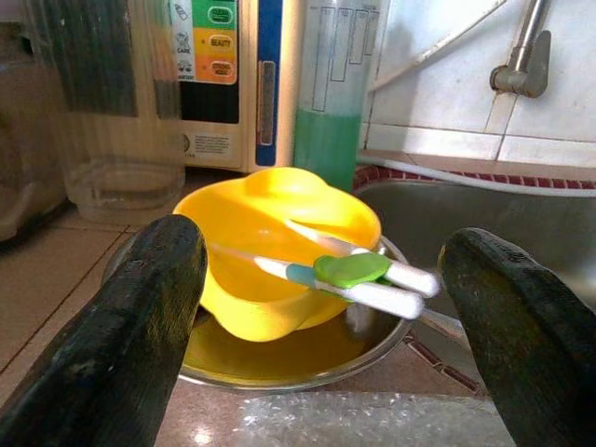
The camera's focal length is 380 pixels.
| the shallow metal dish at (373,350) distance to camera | 6.4 inches. |
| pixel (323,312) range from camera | 6.2 inches. |
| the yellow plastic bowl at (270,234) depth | 9.7 inches. |
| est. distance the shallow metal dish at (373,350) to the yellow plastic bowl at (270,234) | 4.3 inches. |
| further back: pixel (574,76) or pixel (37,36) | Pixel (574,76). |
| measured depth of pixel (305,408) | 5.8 inches. |
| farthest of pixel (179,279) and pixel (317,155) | Pixel (317,155). |
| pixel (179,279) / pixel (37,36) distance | 9.9 inches. |
